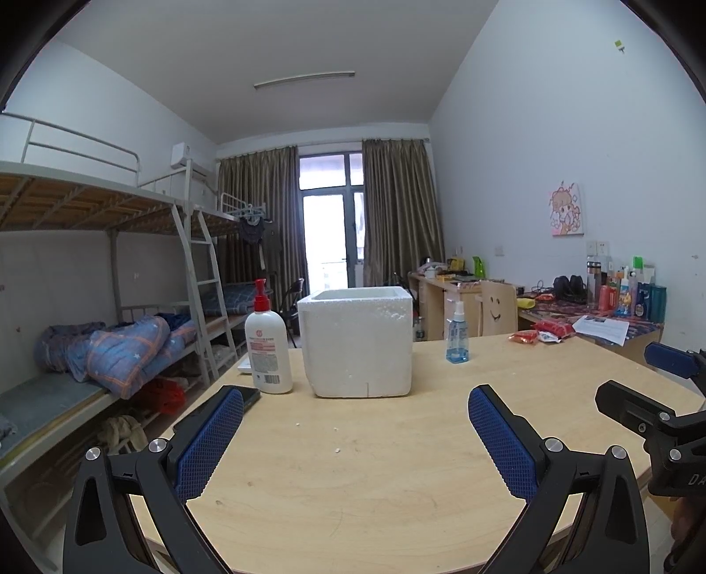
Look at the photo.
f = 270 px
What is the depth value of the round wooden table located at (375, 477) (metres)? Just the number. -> 0.242
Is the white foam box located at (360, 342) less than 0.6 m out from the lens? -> yes
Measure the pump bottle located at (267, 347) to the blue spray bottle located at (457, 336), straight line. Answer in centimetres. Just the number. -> 36.3
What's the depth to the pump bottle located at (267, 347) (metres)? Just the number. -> 0.420
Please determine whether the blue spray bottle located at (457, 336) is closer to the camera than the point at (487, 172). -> yes
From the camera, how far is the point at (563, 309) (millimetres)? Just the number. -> 912
